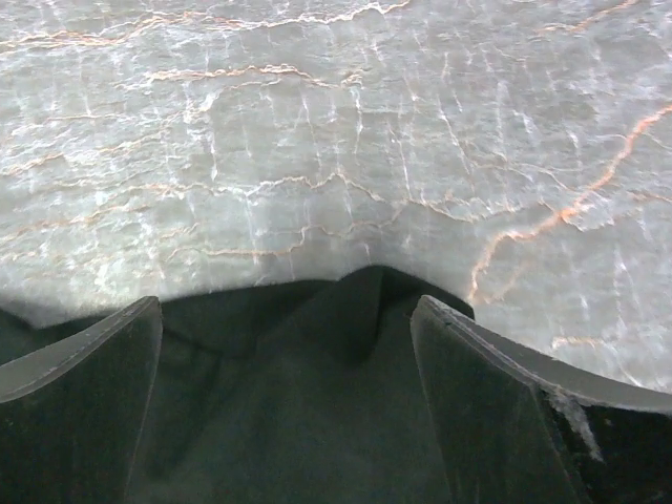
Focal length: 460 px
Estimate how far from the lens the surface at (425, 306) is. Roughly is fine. 14 centimetres
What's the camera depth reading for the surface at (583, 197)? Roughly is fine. 25 centimetres
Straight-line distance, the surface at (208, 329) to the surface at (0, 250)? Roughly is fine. 11 centimetres
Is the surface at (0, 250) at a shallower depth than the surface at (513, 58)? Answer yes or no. yes
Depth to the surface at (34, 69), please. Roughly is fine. 22 centimetres
